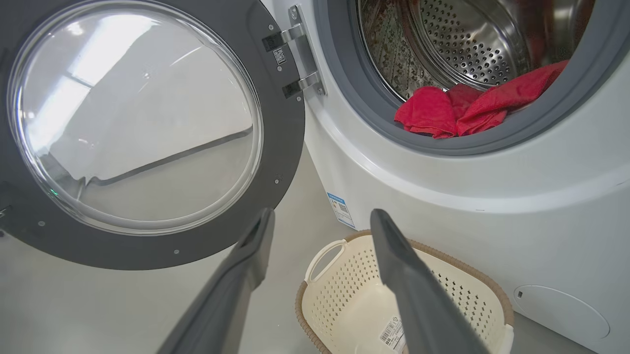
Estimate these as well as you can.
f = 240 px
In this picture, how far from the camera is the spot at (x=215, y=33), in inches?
Roughly 12.3 in from the viewpoint.

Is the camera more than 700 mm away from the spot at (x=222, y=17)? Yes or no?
no

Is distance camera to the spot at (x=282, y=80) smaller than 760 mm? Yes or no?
yes

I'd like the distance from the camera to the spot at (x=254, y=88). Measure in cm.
Depth: 36.2 cm.

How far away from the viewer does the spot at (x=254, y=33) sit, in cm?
Roughly 33.8 cm from the viewpoint.

